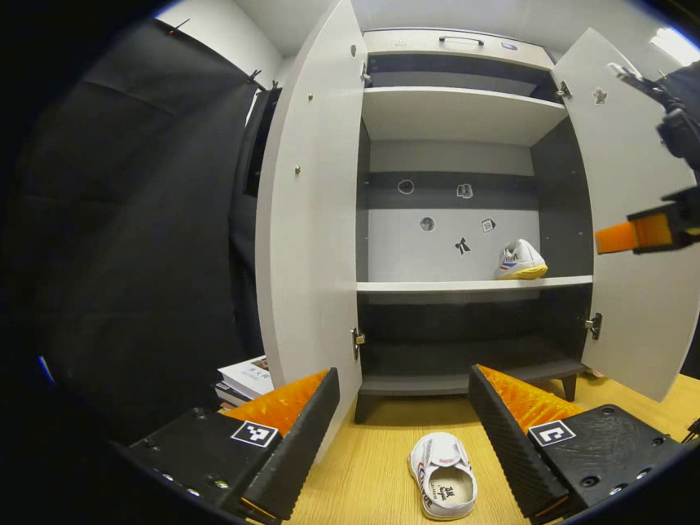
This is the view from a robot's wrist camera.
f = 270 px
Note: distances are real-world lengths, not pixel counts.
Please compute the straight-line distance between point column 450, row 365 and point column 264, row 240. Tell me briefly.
Roughly 0.414 meters.
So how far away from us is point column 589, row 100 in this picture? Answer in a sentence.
I'd say 0.223 meters.
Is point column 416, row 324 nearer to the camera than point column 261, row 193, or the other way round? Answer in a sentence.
Point column 261, row 193 is the nearer one.
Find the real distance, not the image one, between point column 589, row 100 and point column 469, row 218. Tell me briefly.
Estimated: 0.455 meters.
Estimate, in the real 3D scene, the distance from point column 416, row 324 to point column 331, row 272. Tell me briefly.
Straight line: 0.376 meters.
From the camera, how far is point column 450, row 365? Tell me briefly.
Approximately 0.424 meters.
